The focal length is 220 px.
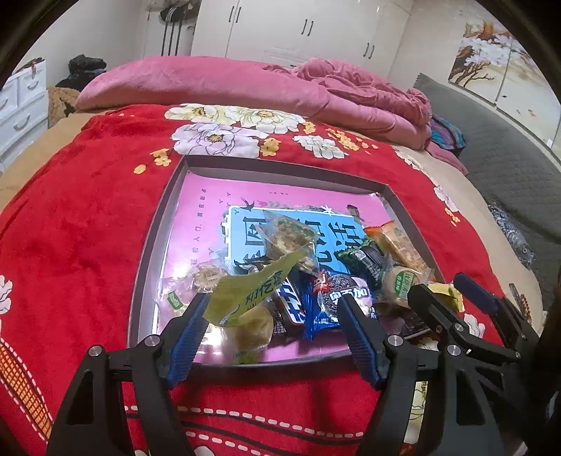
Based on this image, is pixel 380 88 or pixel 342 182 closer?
pixel 342 182

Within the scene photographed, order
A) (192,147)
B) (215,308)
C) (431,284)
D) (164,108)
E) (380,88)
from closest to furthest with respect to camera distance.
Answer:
(215,308)
(431,284)
(192,147)
(164,108)
(380,88)

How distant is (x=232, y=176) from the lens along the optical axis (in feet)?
0.86

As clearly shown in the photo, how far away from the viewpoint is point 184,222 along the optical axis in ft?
0.66

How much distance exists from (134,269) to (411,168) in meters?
0.58

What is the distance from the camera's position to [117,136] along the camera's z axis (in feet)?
0.91

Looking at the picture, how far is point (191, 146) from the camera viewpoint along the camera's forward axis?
28.6 centimetres

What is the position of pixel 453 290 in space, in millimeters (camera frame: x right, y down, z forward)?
(189, 53, 170)

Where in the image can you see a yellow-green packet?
[245, 294]

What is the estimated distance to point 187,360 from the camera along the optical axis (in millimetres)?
77

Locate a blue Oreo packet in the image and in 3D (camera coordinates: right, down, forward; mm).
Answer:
(329, 302), at (40, 47, 158)

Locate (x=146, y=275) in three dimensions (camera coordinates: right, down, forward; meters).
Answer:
(-0.097, 0.026, 0.140)

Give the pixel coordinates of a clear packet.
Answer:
(287, 235)

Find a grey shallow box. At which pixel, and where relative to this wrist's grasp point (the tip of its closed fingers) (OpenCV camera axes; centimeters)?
(154, 242), offset (-10.2, -3.3, 3.1)

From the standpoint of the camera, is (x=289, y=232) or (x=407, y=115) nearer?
(x=289, y=232)

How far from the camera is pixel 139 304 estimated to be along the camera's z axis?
0.402 feet

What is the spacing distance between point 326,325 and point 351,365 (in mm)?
50

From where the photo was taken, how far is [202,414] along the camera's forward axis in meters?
0.10

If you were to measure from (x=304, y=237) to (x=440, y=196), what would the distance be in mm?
451

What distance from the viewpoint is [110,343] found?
11.1 centimetres

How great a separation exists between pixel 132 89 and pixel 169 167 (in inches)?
15.89
